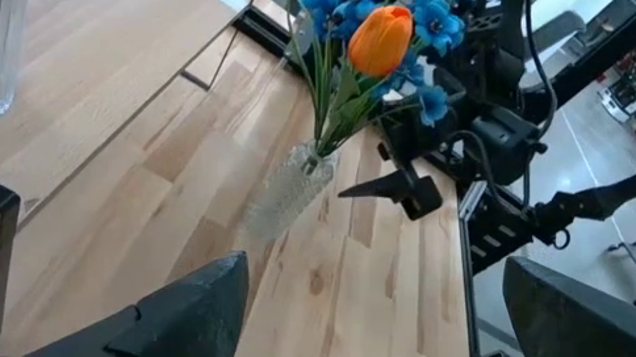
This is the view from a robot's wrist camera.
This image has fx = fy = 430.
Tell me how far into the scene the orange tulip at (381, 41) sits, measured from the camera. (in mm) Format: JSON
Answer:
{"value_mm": 260}
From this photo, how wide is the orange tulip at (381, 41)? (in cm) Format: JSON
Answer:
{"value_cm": 3}
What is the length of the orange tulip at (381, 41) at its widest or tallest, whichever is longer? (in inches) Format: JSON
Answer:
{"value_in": 2}
